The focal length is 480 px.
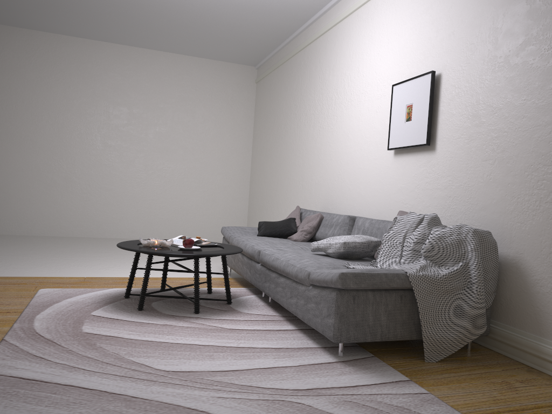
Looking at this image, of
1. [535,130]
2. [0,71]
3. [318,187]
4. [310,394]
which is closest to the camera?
[310,394]

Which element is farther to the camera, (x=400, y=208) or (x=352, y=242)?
(x=400, y=208)

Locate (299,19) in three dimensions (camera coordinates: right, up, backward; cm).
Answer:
(6, 246, -624)

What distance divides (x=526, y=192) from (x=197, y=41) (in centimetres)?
599

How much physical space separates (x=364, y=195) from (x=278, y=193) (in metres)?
2.65

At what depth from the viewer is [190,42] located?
7.53m

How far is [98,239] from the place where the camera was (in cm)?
771

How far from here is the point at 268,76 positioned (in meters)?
8.05

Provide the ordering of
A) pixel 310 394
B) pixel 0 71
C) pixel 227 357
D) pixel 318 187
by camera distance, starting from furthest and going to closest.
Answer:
pixel 0 71 → pixel 318 187 → pixel 227 357 → pixel 310 394

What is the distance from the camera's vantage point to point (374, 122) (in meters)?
4.58

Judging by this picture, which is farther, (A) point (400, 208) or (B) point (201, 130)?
(B) point (201, 130)

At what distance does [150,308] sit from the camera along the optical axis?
342 cm

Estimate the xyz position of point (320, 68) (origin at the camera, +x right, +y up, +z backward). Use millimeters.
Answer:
(314, 1724, -5931)

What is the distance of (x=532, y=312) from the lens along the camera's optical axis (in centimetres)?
276

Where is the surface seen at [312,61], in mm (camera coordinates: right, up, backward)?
(230, 1887, -6179)

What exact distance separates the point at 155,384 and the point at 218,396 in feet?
1.00

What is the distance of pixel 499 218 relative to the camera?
9.95 ft

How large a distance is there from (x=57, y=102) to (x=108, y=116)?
762 mm

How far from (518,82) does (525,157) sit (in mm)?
480

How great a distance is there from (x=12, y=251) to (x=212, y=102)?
4.09 m

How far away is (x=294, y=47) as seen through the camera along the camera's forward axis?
690cm

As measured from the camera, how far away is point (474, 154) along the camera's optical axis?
3.28 m

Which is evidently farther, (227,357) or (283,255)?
(283,255)
